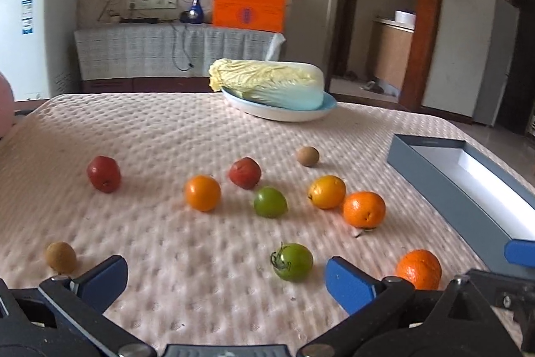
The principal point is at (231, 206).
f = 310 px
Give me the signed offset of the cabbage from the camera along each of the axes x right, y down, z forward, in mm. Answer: (67, -169, 483)
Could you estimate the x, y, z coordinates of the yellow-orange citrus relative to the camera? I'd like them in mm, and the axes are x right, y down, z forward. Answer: (93, 5, 278)
